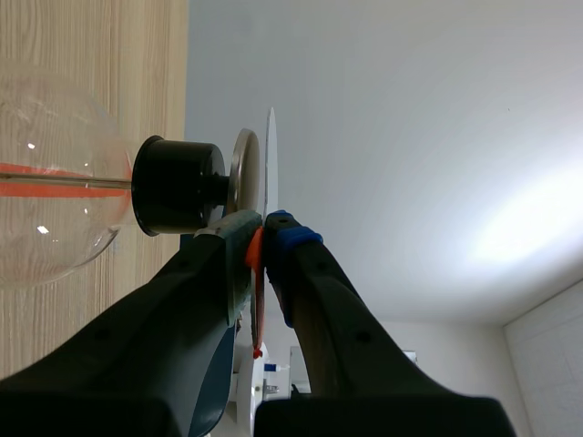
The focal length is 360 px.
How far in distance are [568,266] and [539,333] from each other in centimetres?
67.6

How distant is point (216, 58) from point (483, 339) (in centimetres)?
270.9

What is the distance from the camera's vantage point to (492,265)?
1.924 meters

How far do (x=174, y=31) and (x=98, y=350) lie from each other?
19.26 inches

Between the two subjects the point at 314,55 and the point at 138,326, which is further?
the point at 314,55

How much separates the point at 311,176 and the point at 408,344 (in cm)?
187.3

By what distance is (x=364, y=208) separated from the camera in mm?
1499

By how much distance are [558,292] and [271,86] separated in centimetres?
224.6

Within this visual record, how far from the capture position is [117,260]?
346mm

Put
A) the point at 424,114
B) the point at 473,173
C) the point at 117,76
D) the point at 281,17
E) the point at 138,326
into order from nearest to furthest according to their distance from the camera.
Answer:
the point at 138,326, the point at 117,76, the point at 281,17, the point at 424,114, the point at 473,173

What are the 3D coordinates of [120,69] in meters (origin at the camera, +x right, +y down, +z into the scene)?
(-0.166, -0.138, 0.332)

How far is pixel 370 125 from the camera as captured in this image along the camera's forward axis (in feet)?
3.710

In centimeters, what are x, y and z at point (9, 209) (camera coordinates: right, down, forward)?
(-17.5, -0.4, 21.4)

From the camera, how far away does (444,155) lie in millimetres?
1236

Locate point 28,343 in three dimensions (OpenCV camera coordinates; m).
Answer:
(-0.181, 0.086, 0.236)

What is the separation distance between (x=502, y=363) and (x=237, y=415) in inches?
75.05

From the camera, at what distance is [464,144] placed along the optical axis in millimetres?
1194

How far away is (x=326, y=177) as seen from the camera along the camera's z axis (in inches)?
52.83

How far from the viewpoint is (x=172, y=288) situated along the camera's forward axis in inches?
3.09

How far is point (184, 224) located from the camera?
0.136 meters

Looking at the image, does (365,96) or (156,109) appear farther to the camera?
(365,96)

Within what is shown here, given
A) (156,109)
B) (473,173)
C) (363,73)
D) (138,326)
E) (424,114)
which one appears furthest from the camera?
(473,173)

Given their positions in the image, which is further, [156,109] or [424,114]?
[424,114]
